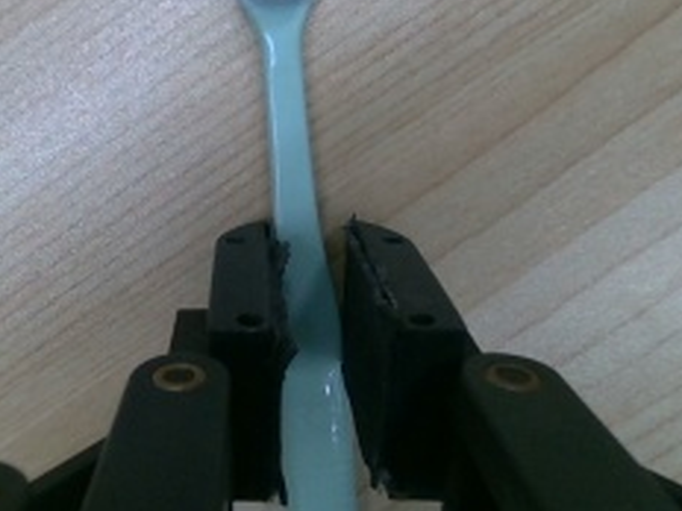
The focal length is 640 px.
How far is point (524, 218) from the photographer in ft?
0.373

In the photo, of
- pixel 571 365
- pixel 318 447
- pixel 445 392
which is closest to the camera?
pixel 445 392

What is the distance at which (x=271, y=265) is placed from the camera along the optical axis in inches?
3.39

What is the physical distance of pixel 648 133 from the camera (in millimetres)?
113

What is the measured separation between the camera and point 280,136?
10.3 cm

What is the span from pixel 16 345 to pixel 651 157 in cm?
11.4

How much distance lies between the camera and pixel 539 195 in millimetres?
113

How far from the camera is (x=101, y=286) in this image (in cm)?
10.7

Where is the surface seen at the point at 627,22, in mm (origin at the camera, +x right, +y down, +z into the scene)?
(45, -37, 108)

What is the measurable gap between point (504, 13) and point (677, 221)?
0.152 feet

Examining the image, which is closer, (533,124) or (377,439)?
(377,439)

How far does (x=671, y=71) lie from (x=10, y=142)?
0.357 ft

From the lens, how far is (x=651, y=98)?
0.366 feet

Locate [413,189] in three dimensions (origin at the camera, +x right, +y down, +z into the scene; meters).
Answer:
(0.012, -0.011, 0.110)

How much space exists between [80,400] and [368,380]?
0.059 metres

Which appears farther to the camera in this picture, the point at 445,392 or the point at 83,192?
the point at 83,192

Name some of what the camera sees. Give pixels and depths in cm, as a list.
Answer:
- pale green toothbrush [286,110]: 10.2 cm

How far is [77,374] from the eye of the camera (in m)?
0.110
